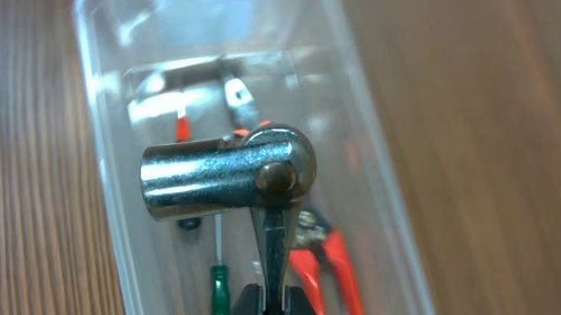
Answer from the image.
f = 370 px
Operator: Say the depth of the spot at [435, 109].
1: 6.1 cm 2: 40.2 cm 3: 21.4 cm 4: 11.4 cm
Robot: 2
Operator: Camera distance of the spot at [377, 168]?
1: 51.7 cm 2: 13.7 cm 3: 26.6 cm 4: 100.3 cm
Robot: 3
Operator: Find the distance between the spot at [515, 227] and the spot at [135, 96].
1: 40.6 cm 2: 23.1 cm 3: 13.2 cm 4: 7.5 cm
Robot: 1
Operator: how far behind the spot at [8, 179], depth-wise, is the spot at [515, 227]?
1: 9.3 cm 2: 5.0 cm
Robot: 1
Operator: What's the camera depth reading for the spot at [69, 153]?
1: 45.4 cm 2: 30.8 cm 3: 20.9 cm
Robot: 2
